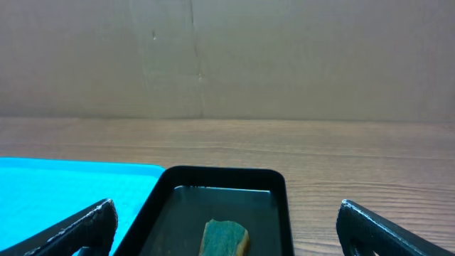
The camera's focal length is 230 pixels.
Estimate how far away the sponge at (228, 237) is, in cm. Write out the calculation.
True size ≈ 5.3 cm
Edges: (202, 237), (249, 237)
Size in pixels = 249 − 202 = 47 px
Depth = focal length × true size ÷ size in pixels = 230 × 5.3 ÷ 47 = 25.9 cm
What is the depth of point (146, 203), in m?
0.31
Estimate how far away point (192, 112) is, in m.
0.66
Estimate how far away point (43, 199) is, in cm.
37.6
